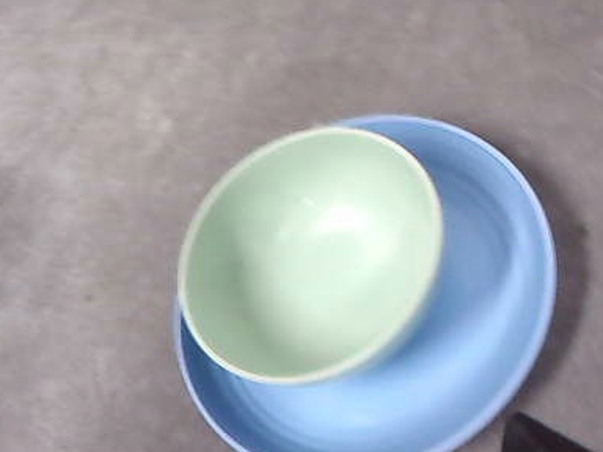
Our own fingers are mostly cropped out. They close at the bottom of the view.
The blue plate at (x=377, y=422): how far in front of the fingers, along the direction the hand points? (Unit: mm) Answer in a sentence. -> The approach depth from the fingertips to the blue plate at (x=377, y=422) is about 189 millimeters.
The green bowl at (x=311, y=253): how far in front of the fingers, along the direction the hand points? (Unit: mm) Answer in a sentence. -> The approach depth from the fingertips to the green bowl at (x=311, y=253) is about 271 millimeters.
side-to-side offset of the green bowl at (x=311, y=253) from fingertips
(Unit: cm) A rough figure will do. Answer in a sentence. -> Lining my fingers up with the green bowl at (x=311, y=253) takes a sideways move of 4 centimeters right.
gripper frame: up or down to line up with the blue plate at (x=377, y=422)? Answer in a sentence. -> To aim directly at the blue plate at (x=377, y=422), the end effector must shift, in its own frame, down.
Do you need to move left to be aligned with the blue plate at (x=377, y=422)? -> no
